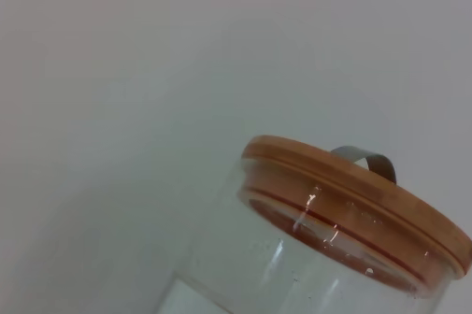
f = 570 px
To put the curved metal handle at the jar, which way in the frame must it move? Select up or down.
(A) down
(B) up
(A)
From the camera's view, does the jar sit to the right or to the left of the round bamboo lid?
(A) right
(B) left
(B)
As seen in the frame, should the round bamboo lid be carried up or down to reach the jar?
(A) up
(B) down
(B)
